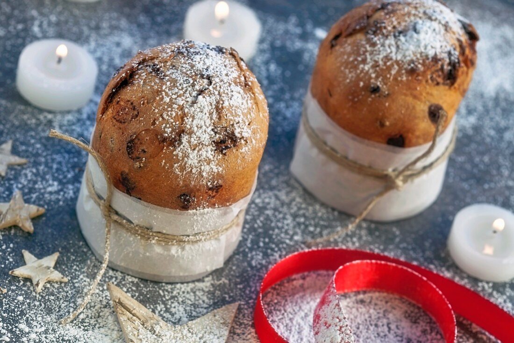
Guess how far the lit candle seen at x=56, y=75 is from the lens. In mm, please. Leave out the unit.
590

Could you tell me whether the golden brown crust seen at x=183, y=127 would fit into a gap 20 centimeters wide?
Yes.

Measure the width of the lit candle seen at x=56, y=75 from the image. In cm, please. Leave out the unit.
3.8

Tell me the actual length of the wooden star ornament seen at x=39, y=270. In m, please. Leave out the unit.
0.028

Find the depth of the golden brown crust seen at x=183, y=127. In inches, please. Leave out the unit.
19.0

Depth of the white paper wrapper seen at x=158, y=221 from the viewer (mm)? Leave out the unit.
500

